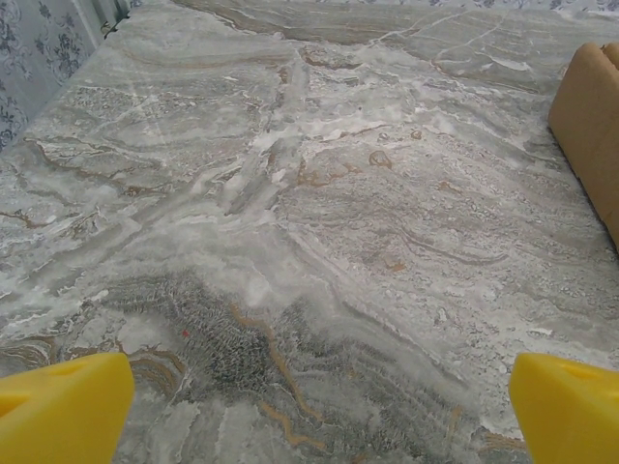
Q1. Can you tell how far pixel (x=341, y=310) is from the camera?
A) 4.5 cm
B) 16.8 cm
C) 8.7 cm
D) 2.3 cm
A1. B

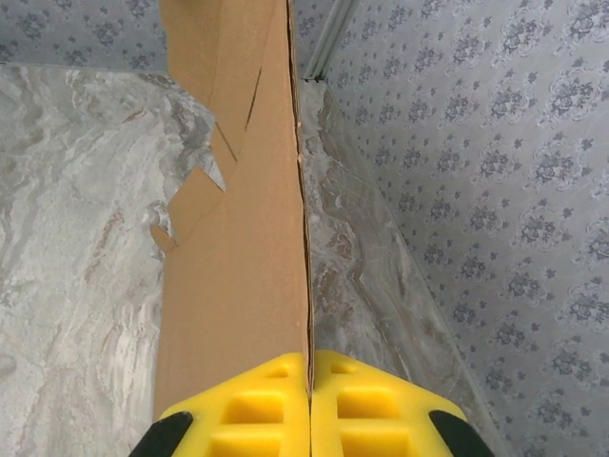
Q2. Can you tell how far pixel (x=595, y=390) is from the camera?
A) 47.5 cm
B) 81.6 cm
A2. A

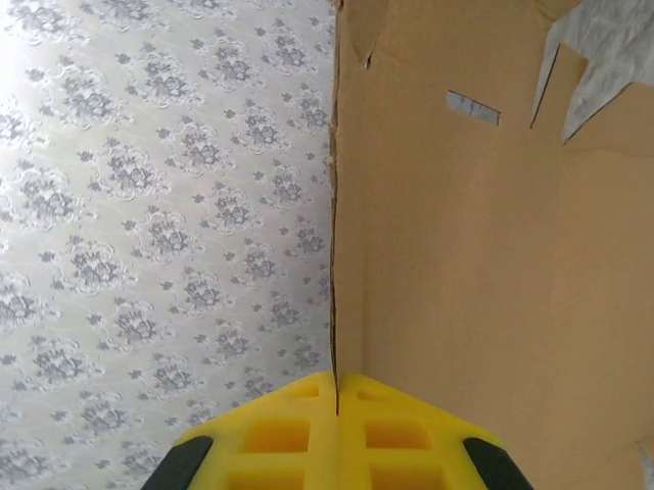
Q3. Can you tell how far pixel (x=188, y=326) is from the camera?
A) 78.6 cm
B) 52.5 cm
C) 35.0 cm
A3. B

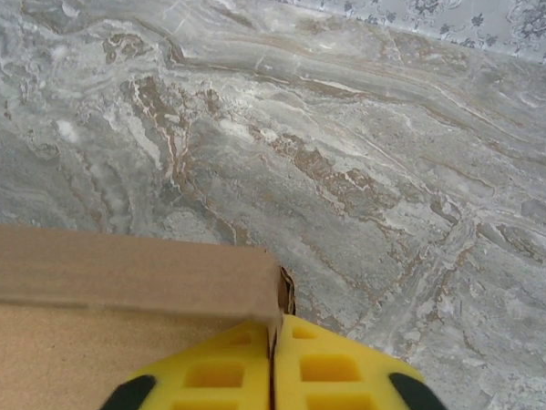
Q4. Can you tell how far pixel (x=136, y=60) is from the camera?
A) 20.5 cm
B) 37.0 cm
C) 11.4 cm
A4. B

